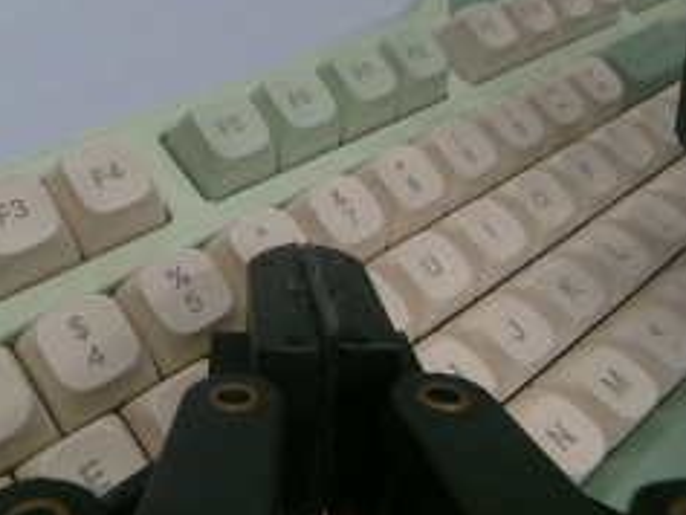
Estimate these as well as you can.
### Need depth of the spot at (183, 117) from the camera. Give it in metres. Digits only.
0.13

### Figure out the depth difference between the spot at (499, 177) and the closer spot at (88, 247)
Give it in metres. Digits only.
0.05

### Of the two, the spot at (108, 261) and the spot at (502, 227), which one is farther back?
spot at (502, 227)

### distance from camera to the spot at (534, 88) (metres)? Digits only.
0.17

### Depth of the spot at (528, 360) from the viewer (metres)? Digits only.
0.12

### How far from the spot at (528, 360) is the spot at (534, 88) (metres)? Digits only.
0.08

### Tell me how far it is between the spot at (499, 177) and the spot at (502, 227). Give it in metres. Digits only.
0.02

